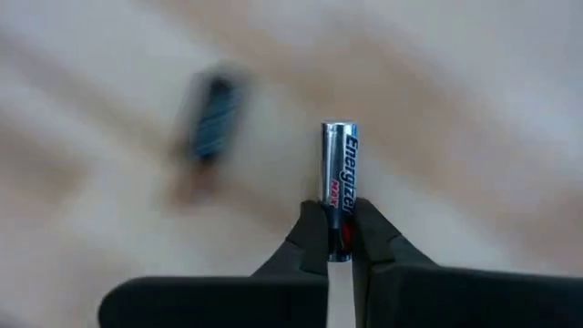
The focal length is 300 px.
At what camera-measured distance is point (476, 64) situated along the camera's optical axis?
105 millimetres

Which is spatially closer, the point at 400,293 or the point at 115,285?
the point at 400,293

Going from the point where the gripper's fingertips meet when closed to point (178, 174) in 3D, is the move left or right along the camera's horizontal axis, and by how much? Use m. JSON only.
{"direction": "left", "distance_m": 0.053}

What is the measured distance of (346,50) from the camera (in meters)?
0.10

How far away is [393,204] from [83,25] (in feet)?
0.41

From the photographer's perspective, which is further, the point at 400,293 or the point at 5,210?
the point at 5,210

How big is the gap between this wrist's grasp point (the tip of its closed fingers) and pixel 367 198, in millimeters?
19

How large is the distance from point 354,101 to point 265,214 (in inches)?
2.08

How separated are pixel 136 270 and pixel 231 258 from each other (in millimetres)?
37

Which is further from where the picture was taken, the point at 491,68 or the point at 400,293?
the point at 491,68

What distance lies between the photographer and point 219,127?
0.320 ft

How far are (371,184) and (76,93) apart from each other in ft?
0.36

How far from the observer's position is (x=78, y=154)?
10.5cm

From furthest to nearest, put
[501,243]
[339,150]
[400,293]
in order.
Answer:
[501,243], [339,150], [400,293]

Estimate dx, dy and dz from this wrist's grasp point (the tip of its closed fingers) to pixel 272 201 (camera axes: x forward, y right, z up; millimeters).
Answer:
(2, -19, 6)

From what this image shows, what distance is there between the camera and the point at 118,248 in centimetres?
11.2

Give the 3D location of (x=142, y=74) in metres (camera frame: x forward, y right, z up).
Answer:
(0.101, -0.052, 0.032)

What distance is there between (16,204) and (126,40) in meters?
0.07

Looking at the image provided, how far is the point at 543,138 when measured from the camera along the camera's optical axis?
111 millimetres

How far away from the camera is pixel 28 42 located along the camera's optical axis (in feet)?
0.32

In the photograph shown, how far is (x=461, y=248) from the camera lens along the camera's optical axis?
11.8 centimetres

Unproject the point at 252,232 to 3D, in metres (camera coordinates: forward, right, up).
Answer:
(0.113, -0.016, -0.025)

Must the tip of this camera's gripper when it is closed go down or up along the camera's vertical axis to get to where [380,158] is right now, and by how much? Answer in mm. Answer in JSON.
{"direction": "up", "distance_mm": 22}

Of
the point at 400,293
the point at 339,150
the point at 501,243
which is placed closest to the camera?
the point at 400,293

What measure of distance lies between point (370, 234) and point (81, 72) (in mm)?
107

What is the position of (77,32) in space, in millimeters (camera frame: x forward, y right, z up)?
(98, -72, 45)

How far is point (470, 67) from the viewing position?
0.346ft
